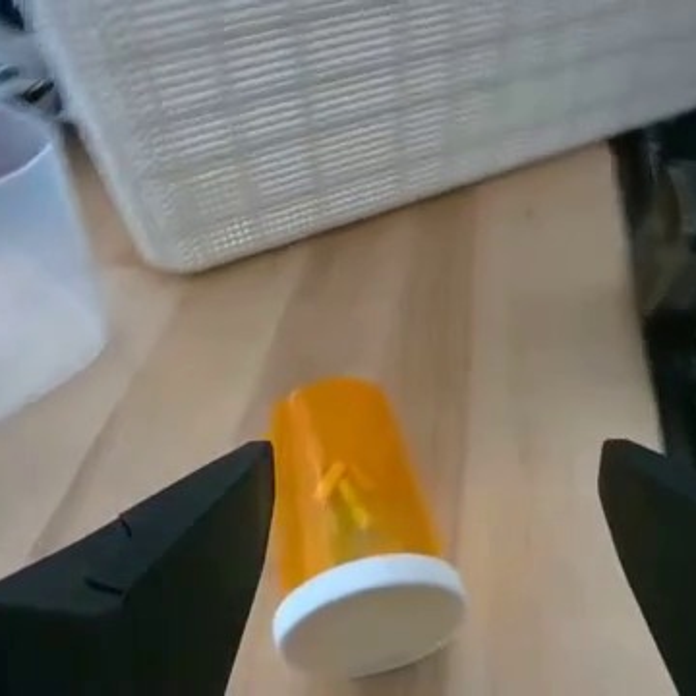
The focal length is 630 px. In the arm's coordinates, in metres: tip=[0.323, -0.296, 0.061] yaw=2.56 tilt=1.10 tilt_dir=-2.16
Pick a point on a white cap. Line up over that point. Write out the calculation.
White cap: pixel (368, 608)
Going straight down, the gripper lands at: (431, 558)
Offset right in the image ≈ -0.014 m
Offset up in the image ≈ -0.009 m
Image right, in the arm's axes = (cos(yaw), sin(yaw)) = (cos(2.56), sin(2.56)) = (-0.836, 0.549)
Image up, in the arm's axes = (-sin(yaw), cos(yaw)) = (-0.549, -0.836)
Move = offset right * image right + offset up * image up = -0.014 * (-0.836, 0.549) + (-0.009) * (-0.549, -0.836) = (0.017, 0.000) m
Target = tip + move = (0.323, -0.296) + (0.017, 0.000) = (0.340, -0.296) m
Distance to move = sqrt(0.017^2 + 0.000^2) = 0.017 m
Lined up already (within 0.02 m)? 0.017 < 0.02, so yes
